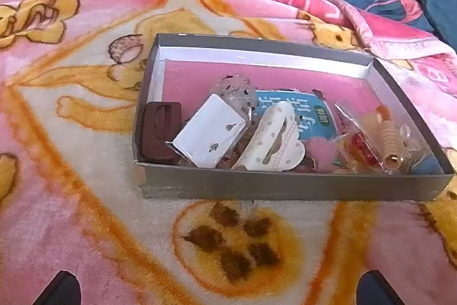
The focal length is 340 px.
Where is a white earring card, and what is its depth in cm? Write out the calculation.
Position in the image: (209, 129)
Endpoints: (191, 117), (228, 150)
Size in the image = √((228 - 191)² + (150 - 117)²) = 50 px
True size ≈ 4.2 cm
Depth = focal length × true size / size in the image = 340 × 4.2 / 50 = 28.6 cm
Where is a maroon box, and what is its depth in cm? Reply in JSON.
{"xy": [162, 124], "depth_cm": 29.5}
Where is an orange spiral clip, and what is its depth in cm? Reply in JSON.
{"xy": [388, 140], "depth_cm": 28.5}
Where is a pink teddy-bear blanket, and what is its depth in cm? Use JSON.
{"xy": [8, 140], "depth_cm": 28.7}
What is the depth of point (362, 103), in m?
0.399
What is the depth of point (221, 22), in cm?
50.4
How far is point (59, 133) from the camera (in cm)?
30.2
